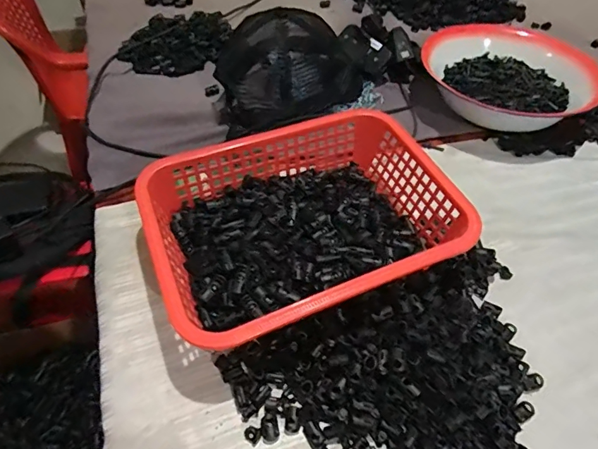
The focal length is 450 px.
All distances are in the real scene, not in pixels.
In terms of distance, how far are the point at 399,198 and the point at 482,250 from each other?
4.22 inches

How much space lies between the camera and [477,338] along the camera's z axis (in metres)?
0.417

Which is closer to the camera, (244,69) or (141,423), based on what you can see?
(141,423)

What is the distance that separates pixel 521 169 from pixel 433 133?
12.6 centimetres

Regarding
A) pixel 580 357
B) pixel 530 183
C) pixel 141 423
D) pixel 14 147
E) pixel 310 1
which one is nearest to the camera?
pixel 141 423

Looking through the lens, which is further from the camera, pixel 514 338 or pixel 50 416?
pixel 50 416

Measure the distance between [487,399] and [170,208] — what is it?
0.357 meters

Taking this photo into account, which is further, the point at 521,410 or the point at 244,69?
the point at 244,69

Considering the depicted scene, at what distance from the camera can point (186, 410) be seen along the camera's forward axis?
38.8 centimetres

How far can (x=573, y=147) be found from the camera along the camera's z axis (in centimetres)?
62.4

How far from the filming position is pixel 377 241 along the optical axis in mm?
470

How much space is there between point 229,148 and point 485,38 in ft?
1.501

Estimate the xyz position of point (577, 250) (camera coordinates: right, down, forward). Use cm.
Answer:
(32.7, 3.1, 52.4)

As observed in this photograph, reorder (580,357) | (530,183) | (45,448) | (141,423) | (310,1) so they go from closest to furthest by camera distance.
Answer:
(141,423), (580,357), (530,183), (45,448), (310,1)

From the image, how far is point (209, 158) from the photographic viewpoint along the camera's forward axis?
0.479 metres

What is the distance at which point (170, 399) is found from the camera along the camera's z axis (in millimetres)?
392

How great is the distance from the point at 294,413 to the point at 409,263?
165mm

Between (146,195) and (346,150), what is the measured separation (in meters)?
0.245

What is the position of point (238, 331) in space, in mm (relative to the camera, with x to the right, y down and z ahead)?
(-48, 85, 352)

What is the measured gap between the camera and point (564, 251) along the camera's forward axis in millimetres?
521

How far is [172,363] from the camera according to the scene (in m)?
0.410

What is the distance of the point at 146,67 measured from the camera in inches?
26.48

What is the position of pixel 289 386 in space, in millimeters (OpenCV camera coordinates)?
(-8, 145, 400)
